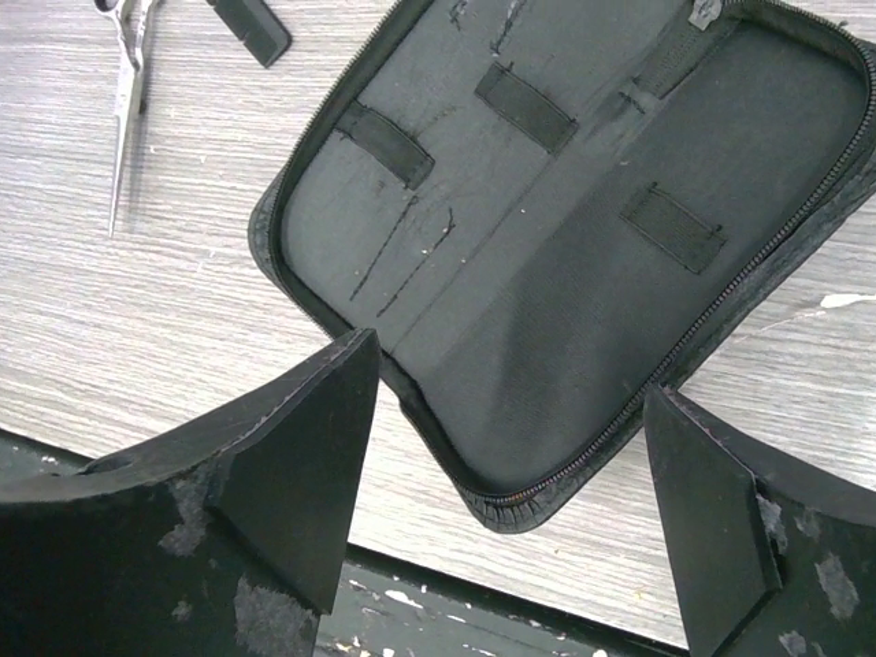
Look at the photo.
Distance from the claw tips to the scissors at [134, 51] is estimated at 30.6 centimeters.
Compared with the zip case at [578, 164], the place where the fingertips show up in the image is lower.
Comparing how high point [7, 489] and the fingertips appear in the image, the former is lower.
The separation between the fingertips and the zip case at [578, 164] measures 13.2 centimeters.
